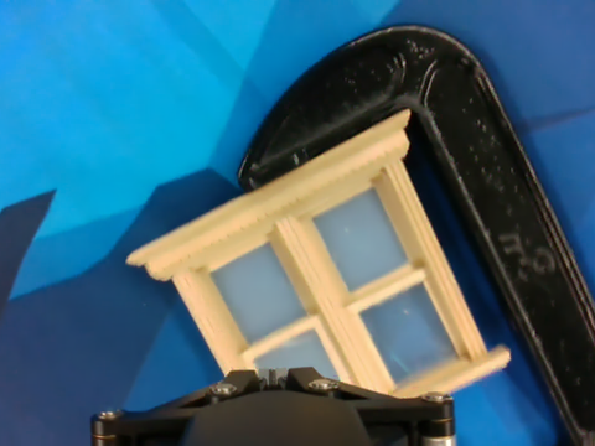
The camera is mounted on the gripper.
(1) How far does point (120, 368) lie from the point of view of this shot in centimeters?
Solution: 31.6 cm
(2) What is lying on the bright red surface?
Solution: The surface is blue, not red; a miniature window and a black object are on it.
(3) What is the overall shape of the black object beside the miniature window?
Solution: It is bent like a hook, with a curved arm joined to a long straight bar.
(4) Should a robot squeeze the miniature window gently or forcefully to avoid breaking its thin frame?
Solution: Gently
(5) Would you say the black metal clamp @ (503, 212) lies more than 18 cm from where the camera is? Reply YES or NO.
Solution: YES
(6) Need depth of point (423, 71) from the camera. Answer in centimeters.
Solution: 28.8 cm
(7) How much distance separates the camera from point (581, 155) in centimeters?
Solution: 30.9 cm
